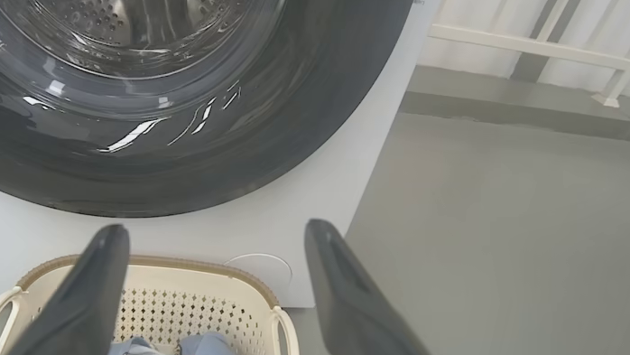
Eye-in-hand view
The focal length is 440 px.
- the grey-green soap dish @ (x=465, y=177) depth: no grey-green soap dish in this image
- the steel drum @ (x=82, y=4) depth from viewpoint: 15 inches
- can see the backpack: no
